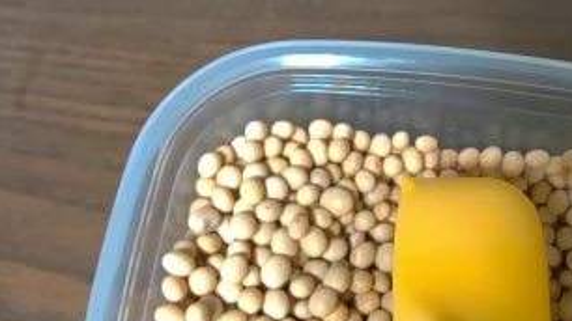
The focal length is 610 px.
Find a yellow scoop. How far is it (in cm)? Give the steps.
Location: (470, 254)
Edges: (394, 312), (549, 316)
Apparent size = sqrt((549 - 394)^2 + (316 - 312)^2) = 155 px
True size ≈ 3.3 cm
Depth = focal length * true size / apparent size = 610 * 3.3 / 155 = 13.0 cm
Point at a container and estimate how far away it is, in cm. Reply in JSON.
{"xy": [479, 97], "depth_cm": 15.7}
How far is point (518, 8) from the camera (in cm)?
24.4
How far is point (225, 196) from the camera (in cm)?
15.5
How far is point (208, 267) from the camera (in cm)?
15.0
